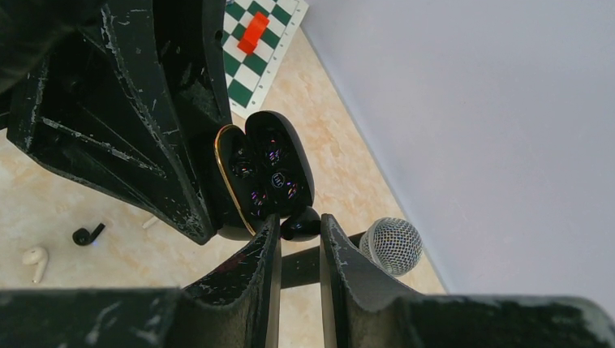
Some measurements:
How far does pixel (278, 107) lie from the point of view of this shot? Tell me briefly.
The z-distance from the camera to pixel (278, 107) is 57.4 cm.
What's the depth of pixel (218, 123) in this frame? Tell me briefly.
Seen from the camera, pixel (218, 123) lies at a depth of 16.1 cm.
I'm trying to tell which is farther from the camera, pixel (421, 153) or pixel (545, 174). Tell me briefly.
Between pixel (421, 153) and pixel (545, 174), the object deeper in the scene is pixel (421, 153).
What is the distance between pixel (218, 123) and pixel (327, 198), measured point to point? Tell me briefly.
The real-world distance between pixel (218, 123) and pixel (327, 198) is approximately 41.8 cm.
